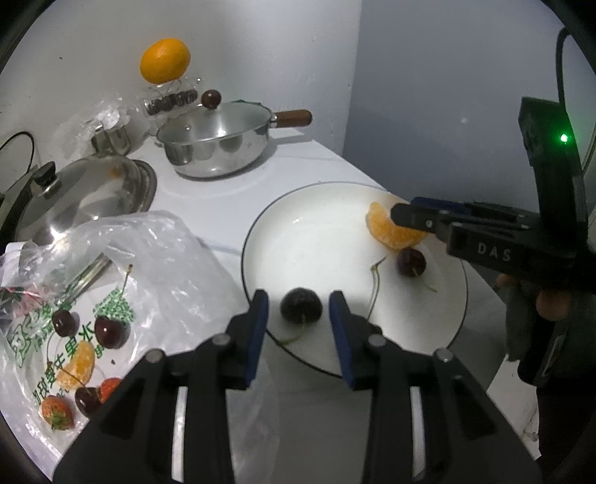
Looking through the camera, the plate is about 217 millimeters away.
Out of the whole orange and the dark cherry, the one further from the camera is the whole orange.
From the camera's viewpoint, the closer of the lidded pan and the plastic bag is the plastic bag.
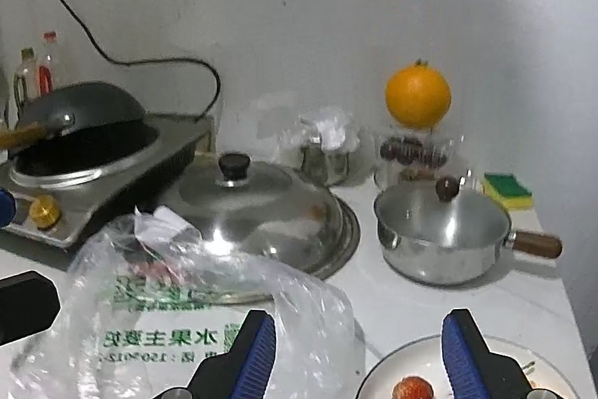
Looking through the camera, the big steel lid is about 488 millimeters away.
Out of the whole orange and the white plate, the one further from the camera is the whole orange.
